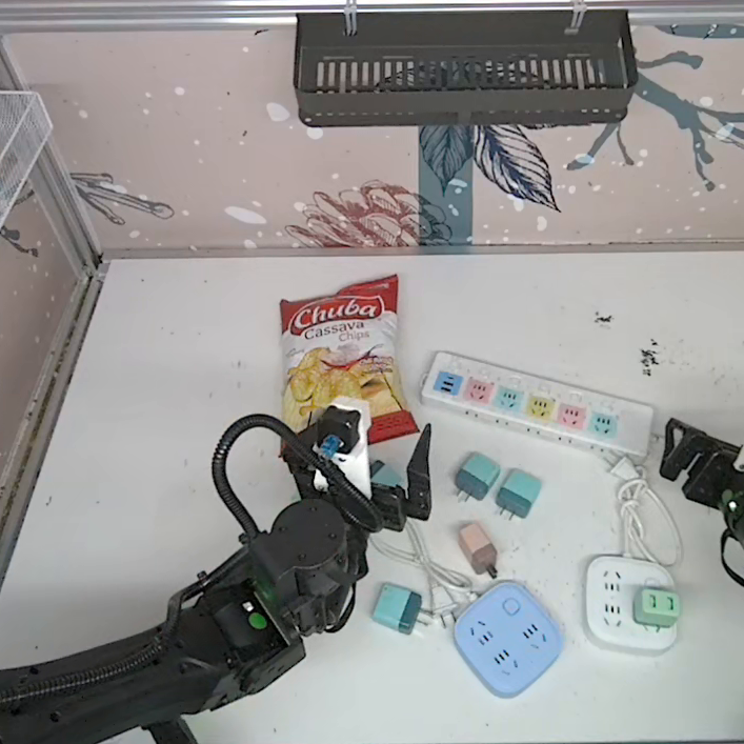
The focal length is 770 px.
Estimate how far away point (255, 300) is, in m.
1.172
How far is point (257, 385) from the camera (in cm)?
107.3
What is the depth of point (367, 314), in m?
1.084
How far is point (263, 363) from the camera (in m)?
1.094
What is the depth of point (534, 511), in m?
0.943
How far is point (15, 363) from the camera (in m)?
1.167
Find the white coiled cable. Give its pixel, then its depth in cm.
(445, 587), 85.8 cm
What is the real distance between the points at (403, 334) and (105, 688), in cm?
68.7
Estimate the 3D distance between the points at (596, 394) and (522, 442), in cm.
12.6
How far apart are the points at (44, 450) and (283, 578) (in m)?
0.609
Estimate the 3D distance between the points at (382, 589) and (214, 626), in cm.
31.6
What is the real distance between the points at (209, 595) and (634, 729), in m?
0.480
